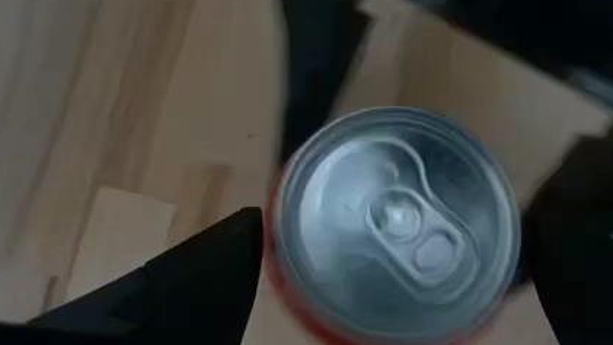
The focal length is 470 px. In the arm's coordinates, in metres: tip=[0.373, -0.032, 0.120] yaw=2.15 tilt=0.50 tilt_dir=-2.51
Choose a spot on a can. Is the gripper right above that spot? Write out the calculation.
Can: at (392, 226)
Spot straight below the gripper: (399, 233)
Offset right in the image: about -0.003 m
Offset up in the image: about 0.002 m
Image right, in the arm's axes = (cos(yaw), sin(yaw)) = (cos(2.15), sin(2.15)) = (-0.547, 0.837)
Image up, in the arm's axes = (-sin(yaw), cos(yaw)) = (-0.837, -0.547)
Move = offset right * image right + offset up * image up = -0.003 * (-0.547, 0.837) + 0.002 * (-0.837, -0.547) = (0.000, -0.004) m
New position = tip + move = (0.373, -0.032) + (0.000, -0.004) = (0.373, -0.036) m
Length of the move = sqrt(0.000^2 + (-0.004)^2) = 0.004 m
Lined up (within 0.02 m)? 0.004 < 0.02, so yes
